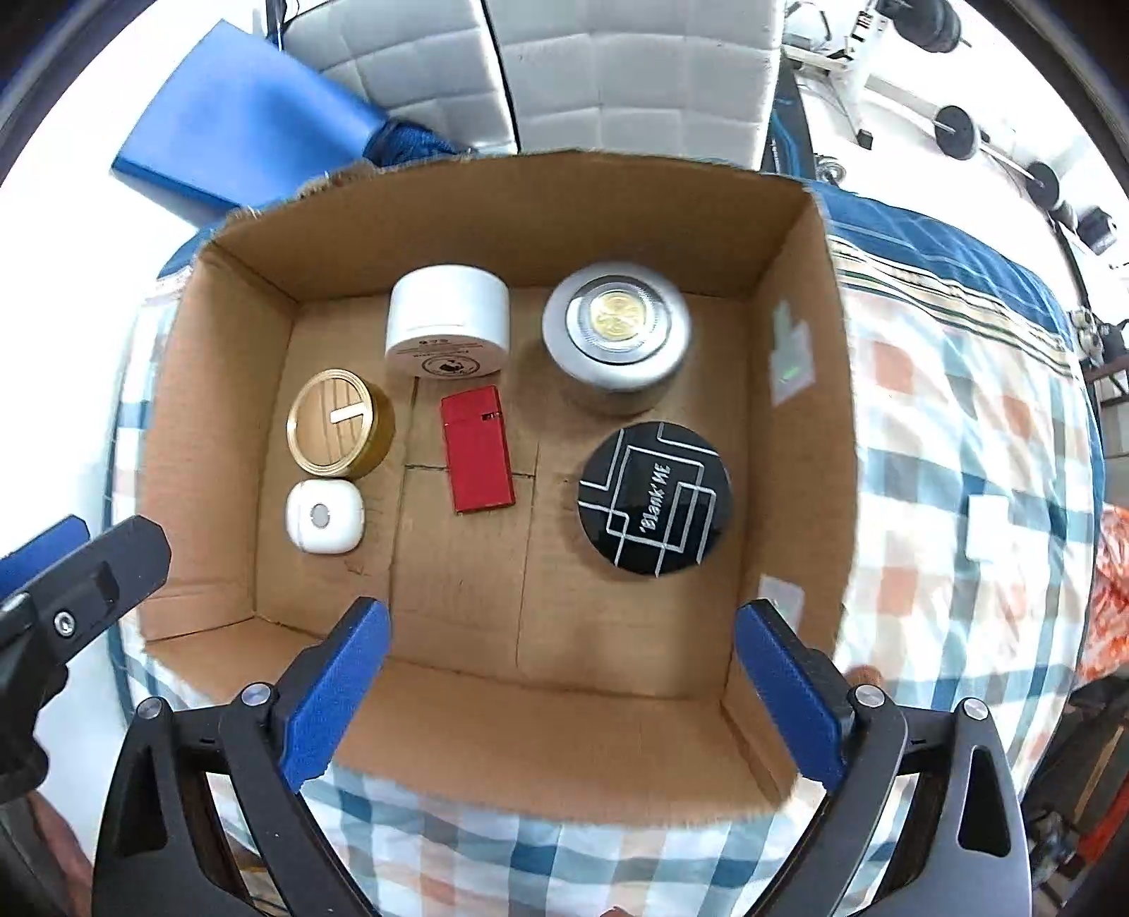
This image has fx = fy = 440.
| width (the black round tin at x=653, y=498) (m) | 0.07 |
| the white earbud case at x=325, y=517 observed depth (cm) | 22 |
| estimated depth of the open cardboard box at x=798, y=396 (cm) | 17 |
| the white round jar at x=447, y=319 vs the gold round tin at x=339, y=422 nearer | white round jar |
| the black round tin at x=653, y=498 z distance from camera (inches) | 8 |
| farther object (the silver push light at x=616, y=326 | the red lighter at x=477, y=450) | red lighter |
